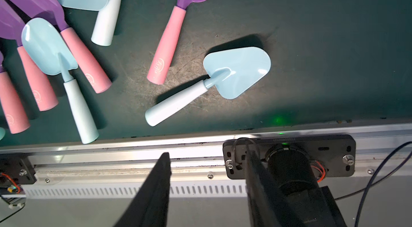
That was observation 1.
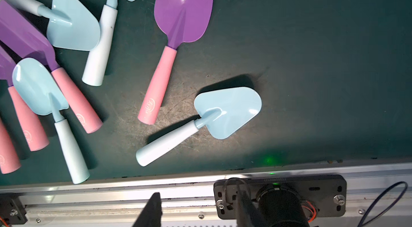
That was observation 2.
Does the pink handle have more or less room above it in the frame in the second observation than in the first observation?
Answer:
more
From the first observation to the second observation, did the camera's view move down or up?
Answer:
up
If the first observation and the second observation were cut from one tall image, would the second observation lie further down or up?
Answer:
up
